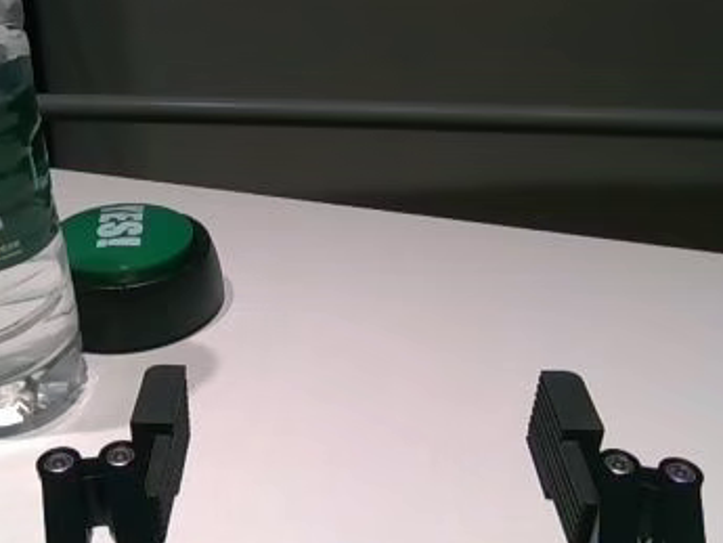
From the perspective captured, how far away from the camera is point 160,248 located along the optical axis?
34.4 cm

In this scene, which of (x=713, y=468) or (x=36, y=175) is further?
(x=713, y=468)

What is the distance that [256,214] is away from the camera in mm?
458

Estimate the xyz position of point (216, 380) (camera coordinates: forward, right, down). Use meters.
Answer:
(0.326, -0.058, 0.044)

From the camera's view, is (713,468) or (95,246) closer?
(713,468)

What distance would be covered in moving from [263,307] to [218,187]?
0.647 m

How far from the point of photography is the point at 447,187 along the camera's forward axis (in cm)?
97.4

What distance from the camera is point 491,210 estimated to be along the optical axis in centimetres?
98.6

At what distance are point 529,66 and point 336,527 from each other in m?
0.721

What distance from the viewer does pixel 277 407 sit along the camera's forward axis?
0.312m

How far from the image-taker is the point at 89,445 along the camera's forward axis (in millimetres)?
288

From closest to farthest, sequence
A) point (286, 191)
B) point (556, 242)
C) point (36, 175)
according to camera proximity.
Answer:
point (36, 175)
point (556, 242)
point (286, 191)

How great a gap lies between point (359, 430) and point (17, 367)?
12.4 cm

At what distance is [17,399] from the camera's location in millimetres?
286

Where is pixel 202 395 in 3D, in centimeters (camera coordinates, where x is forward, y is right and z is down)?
(31.6, -6.2, 4.8)

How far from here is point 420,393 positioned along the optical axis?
324 mm

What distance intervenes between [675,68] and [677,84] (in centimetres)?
1.9

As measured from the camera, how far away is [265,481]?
277mm

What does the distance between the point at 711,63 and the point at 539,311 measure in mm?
615

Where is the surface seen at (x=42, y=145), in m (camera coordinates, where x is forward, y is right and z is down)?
(0.270, -0.107, -0.042)

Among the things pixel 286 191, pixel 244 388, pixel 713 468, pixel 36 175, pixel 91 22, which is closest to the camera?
pixel 36 175

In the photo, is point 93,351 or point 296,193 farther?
point 296,193

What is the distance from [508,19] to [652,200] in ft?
0.885
